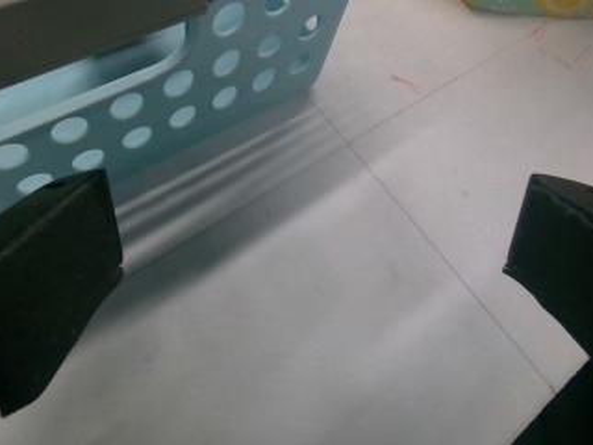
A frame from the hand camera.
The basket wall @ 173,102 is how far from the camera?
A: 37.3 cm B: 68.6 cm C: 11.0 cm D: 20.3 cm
C
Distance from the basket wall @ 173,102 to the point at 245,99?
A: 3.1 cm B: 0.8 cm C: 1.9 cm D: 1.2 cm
A
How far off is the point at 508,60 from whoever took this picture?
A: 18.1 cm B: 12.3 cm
A
